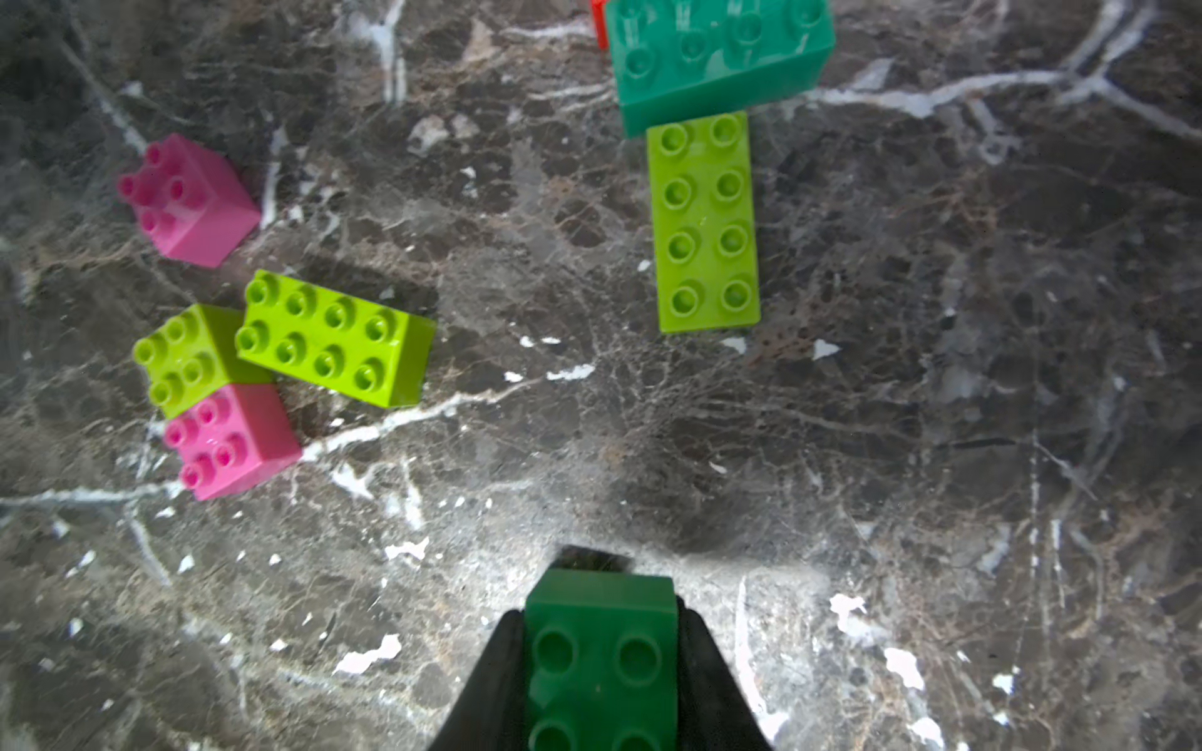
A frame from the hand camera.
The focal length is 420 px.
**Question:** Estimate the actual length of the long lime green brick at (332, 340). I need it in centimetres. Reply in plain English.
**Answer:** Somewhere around 6.7 centimeters.

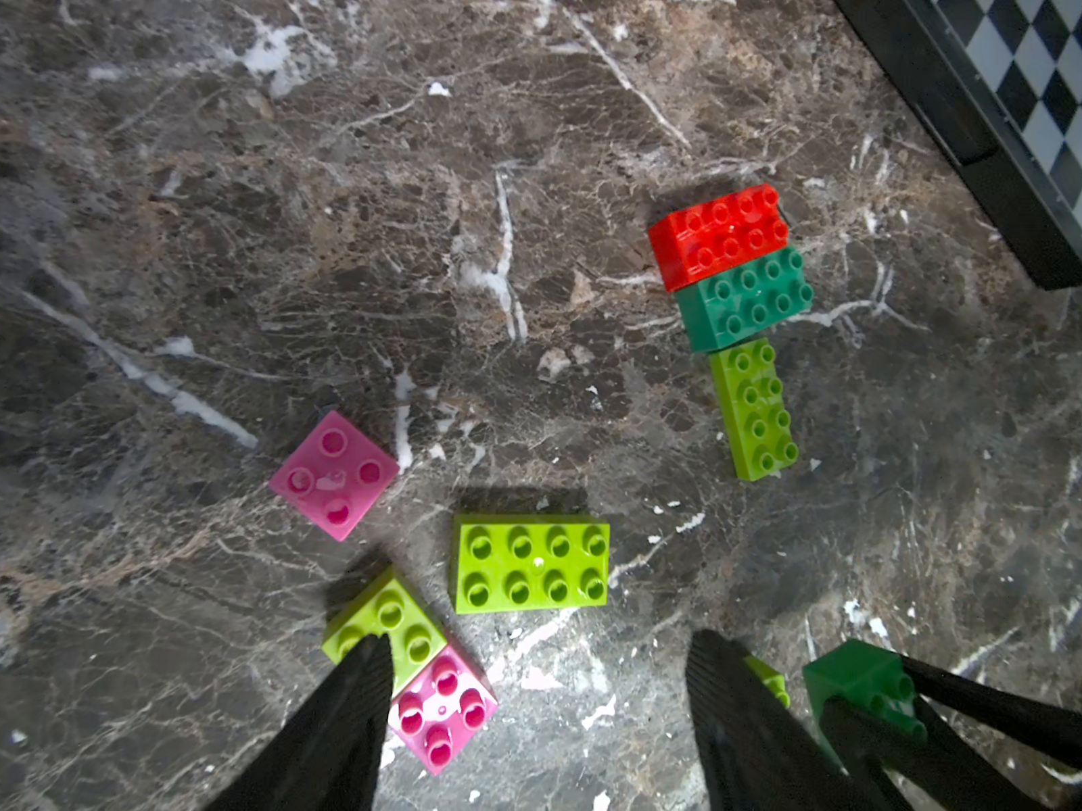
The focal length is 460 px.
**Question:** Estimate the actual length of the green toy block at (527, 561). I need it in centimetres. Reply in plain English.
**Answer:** Somewhere around 6.5 centimeters.

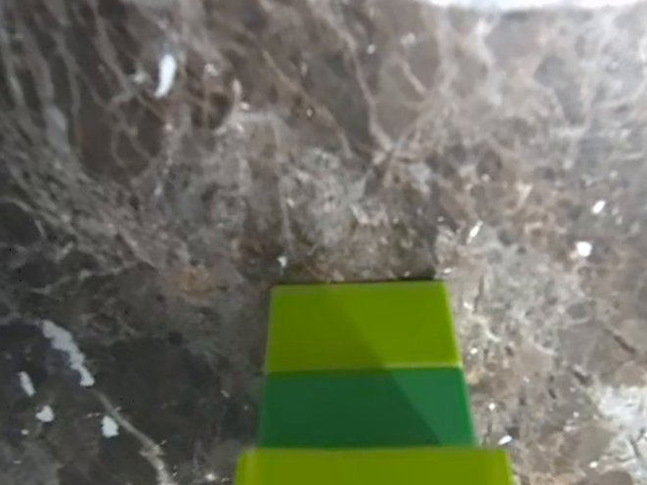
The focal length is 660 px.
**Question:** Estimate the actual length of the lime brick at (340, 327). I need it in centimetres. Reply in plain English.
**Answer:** Somewhere around 3.1 centimeters.

